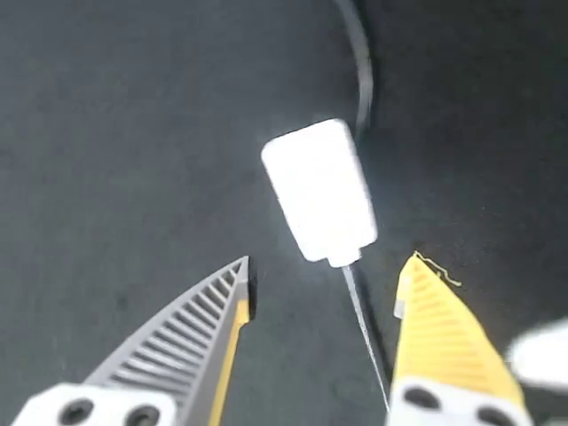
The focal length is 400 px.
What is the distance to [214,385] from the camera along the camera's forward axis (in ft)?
0.29

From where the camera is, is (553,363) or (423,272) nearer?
(423,272)

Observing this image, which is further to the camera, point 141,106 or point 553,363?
point 141,106

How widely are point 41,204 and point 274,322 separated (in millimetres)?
137

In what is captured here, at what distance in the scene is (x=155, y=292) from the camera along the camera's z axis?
0.20 m

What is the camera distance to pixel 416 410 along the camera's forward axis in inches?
2.85

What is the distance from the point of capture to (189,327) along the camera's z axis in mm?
96

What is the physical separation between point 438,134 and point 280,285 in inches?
3.63

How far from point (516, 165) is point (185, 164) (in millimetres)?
136

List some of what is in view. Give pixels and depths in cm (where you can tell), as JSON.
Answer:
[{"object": "thin cord", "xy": [358, 308]}, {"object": "socket", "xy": [319, 190], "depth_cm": 13.2}]

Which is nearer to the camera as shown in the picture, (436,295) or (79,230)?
(436,295)

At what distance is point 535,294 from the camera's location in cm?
15.5

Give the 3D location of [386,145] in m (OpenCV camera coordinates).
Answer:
(0.041, -0.027, 0.160)

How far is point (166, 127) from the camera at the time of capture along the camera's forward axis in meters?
0.18

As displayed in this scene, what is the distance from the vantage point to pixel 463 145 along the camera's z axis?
0.15 m

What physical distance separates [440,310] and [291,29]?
119 mm

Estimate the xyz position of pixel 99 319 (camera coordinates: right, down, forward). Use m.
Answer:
(-0.098, 0.057, 0.215)

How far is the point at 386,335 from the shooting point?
17.5 cm
